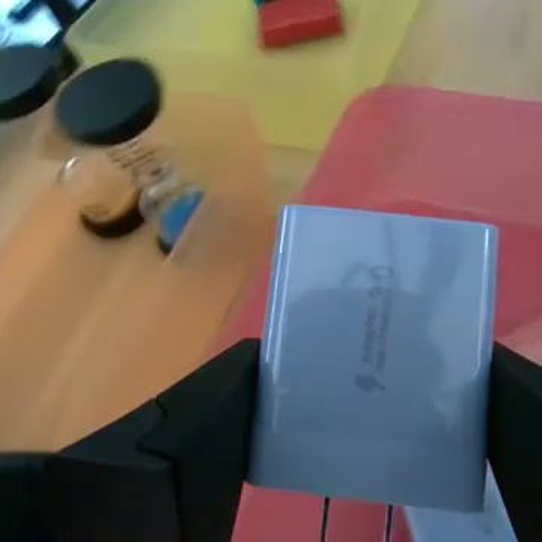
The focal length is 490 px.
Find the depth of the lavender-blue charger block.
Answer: 91 millimeters
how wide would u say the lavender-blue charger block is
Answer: 43 millimeters
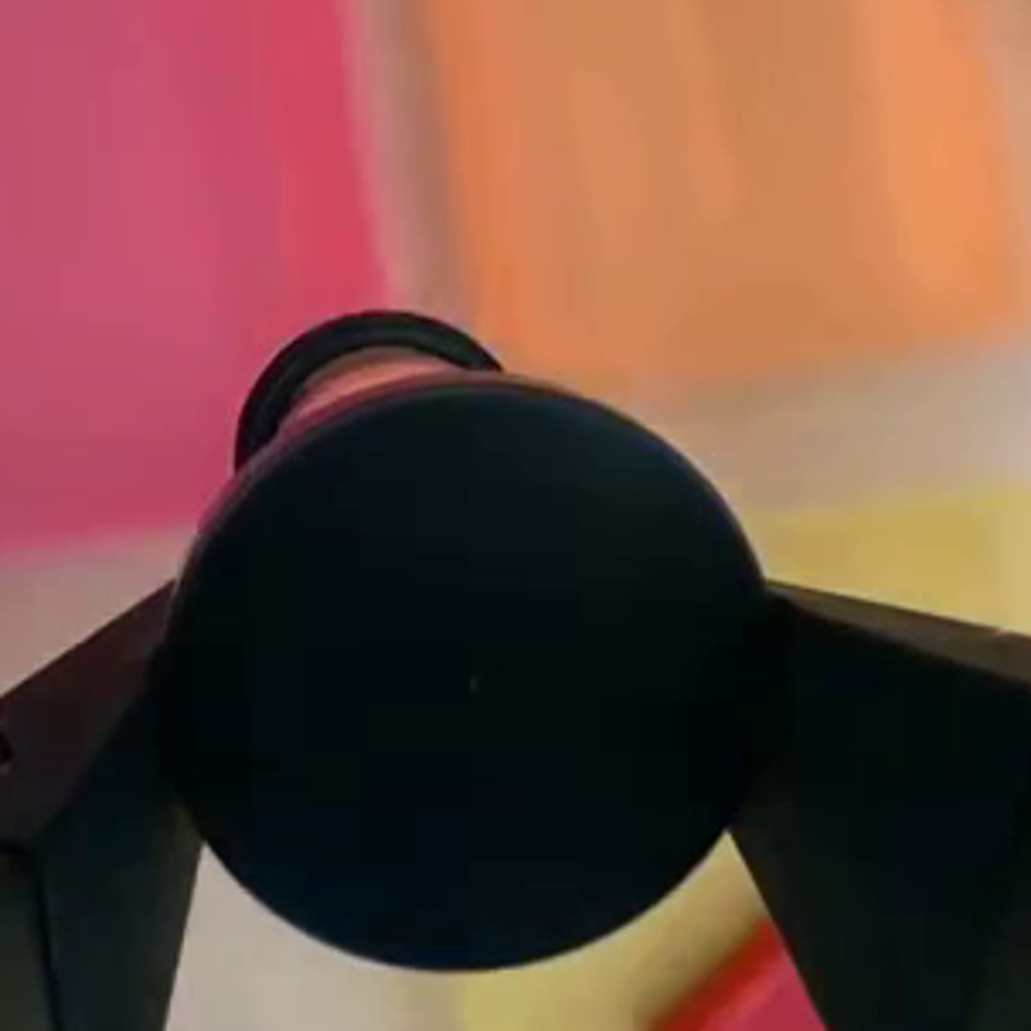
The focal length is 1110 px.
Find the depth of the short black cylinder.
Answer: 85 millimeters
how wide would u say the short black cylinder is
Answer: 47 millimeters
